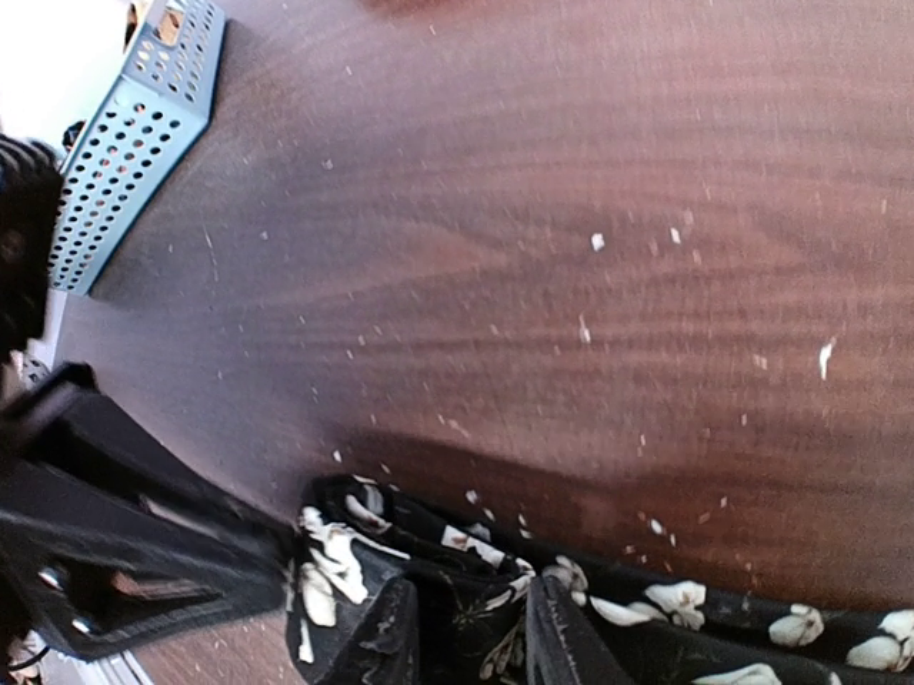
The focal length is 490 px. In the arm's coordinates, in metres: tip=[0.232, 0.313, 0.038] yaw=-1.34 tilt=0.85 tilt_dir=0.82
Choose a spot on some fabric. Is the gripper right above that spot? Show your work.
Fabric: at (410, 592)
Going straight down, the gripper lands at: (471, 600)
Offset right in the picture: about -0.004 m
Offset up in the picture: about 0.004 m
Picture right, in the arm's axes = (cos(yaw), sin(yaw)) = (cos(-1.34), sin(-1.34)) = (0.229, -0.973)
Picture up, in the arm's axes = (-sin(yaw), cos(yaw)) = (0.973, 0.229)
Move = offset right * picture right + offset up * picture up = -0.004 * (0.229, -0.973) + 0.004 * (0.973, 0.229) = (0.003, 0.005) m
Target = tip + move = (0.232, 0.313) + (0.003, 0.005) = (0.235, 0.318) m
Distance to move = sqrt(0.003^2 + 0.005^2) = 0.006 m
Lined up (within 0.02 m)? 0.006 < 0.02, so yes
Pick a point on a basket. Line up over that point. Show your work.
Basket: at (153, 114)
Going straight down, the gripper lands at: (471, 600)
Offset right in the picture: about -0.238 m
Offset up in the picture: about 0.254 m
Picture right, in the arm's axes = (cos(yaw), sin(yaw)) = (cos(-1.34), sin(-1.34)) = (0.229, -0.973)
Picture up, in the arm's axes = (-sin(yaw), cos(yaw)) = (0.973, 0.229)
Move = offset right * picture right + offset up * picture up = -0.238 * (0.229, -0.973) + 0.254 * (0.973, 0.229) = (0.193, 0.290) m
Target = tip + move = (0.232, 0.313) + (0.193, 0.290) = (0.425, 0.603) m
Distance to move = sqrt(0.193^2 + 0.290^2) = 0.348 m
Already lined up (within 0.02 m)? 0.348 >= 0.02, so no
